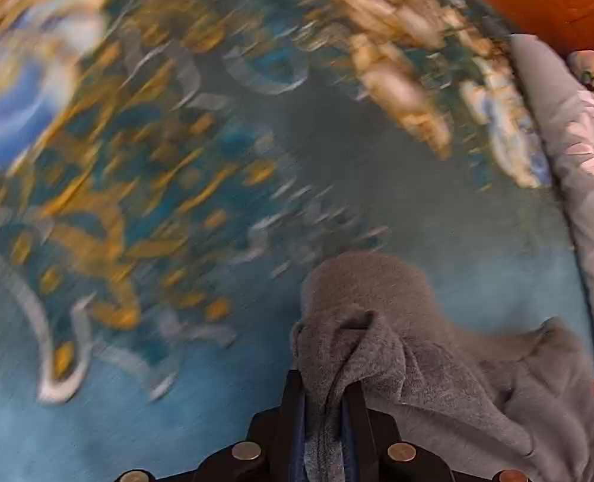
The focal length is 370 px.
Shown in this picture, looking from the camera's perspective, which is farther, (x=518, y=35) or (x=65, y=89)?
(x=518, y=35)

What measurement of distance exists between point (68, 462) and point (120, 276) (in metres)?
0.082

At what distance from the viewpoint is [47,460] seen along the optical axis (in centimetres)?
10.1

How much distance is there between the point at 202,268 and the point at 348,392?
0.295 feet

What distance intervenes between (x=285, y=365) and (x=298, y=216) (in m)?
0.079

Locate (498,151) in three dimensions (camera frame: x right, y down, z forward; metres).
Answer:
(0.219, -0.105, 0.353)

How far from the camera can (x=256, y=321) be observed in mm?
166

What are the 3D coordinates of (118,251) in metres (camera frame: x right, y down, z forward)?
(-0.077, 0.003, 0.145)

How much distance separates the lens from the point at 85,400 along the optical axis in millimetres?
119

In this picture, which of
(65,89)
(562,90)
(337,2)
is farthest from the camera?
(562,90)

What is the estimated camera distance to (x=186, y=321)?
0.492ft

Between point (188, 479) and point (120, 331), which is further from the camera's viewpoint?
point (120, 331)

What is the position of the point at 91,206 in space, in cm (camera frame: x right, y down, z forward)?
(-9.1, -1.8, 14.4)

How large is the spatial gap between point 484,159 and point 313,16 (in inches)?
8.42

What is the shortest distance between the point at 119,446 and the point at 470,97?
1.442 feet

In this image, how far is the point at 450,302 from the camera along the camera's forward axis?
0.235 m

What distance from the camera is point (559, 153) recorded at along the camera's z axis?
420 millimetres

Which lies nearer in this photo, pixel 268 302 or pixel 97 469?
pixel 97 469

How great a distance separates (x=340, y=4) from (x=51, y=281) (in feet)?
1.063

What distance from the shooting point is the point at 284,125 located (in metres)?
0.213

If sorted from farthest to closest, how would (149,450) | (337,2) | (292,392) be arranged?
(337,2) > (149,450) > (292,392)

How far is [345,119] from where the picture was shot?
0.243 meters

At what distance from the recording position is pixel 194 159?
0.177 meters
